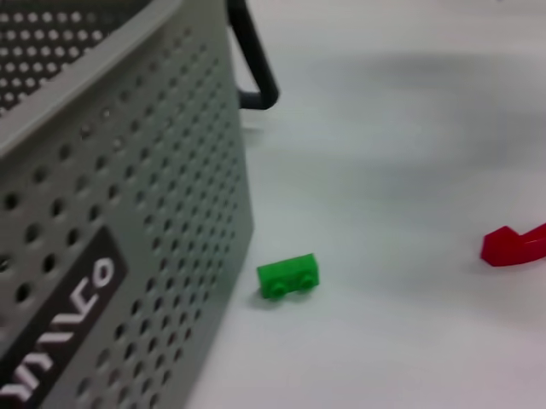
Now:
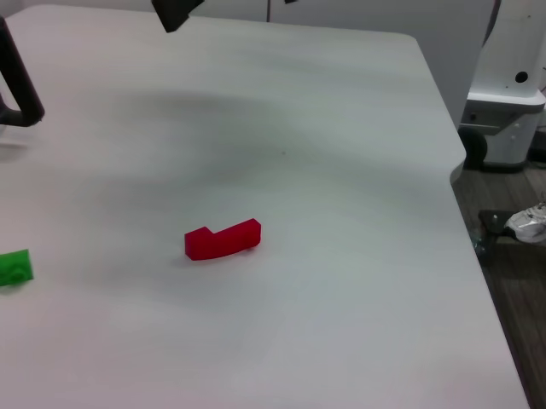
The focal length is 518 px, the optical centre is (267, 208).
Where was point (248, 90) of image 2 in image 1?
[483, 45]
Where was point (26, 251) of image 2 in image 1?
[311, 256]
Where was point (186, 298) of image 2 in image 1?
[501, 316]
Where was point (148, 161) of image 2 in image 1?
[394, 140]
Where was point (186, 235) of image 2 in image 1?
[485, 237]
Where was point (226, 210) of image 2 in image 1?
[510, 200]
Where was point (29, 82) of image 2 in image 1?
[270, 61]
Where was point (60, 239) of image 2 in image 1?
[331, 237]
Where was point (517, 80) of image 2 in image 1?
out of view
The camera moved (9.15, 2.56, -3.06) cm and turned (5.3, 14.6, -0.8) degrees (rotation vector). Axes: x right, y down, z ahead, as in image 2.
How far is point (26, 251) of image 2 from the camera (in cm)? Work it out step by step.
In image 1: (311, 256)
Lens distortion: small
Corrected for the turn = (311, 256) rotated by (-5.3, -14.6, 0.8) degrees = (177, 306)
Parallax in x = 177 - 26 = 151 px
Pixels from centre = 177 - 267 = -90 px
Depth = (focal length * move right - pixels from centre * move ahead) / parallax = (518 * 9.15 - (-90) * (-3.06)) / 151 = (4739.7 - 275.4) / 151 = 4464.3 / 151 = 29.6 cm
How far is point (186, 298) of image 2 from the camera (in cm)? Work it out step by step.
In image 1: (501, 316)
Lens distortion: small
Corrected for the turn = (501, 316) rotated by (-5.3, -14.6, 0.8) degrees = (357, 359)
Parallax in x = 357 - 186 = 171 px
Pixels from centre = 357 - 267 = 90 px
Depth = (focal length * move right - pixels from centre * move ahead) / parallax = (518 * 9.15 - 90 * (-3.06)) / 171 = (4739.7 - (-275.4)) / 171 = 5015.1 / 171 = 29.3 cm
